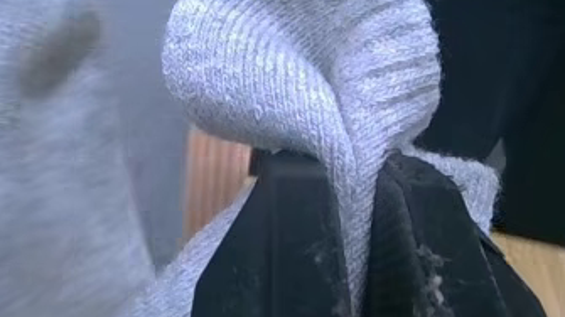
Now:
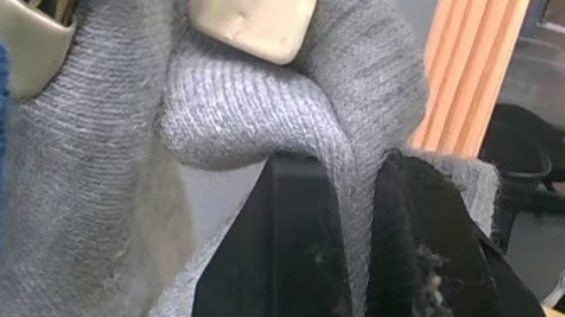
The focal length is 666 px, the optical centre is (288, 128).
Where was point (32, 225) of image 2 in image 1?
out of view
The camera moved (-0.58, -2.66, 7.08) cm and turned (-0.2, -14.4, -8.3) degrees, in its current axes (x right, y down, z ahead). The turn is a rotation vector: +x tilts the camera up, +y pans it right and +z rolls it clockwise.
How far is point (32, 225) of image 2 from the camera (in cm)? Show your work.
In image 1: out of view, so can't triangulate
Estimated depth ≈ 8.2 cm
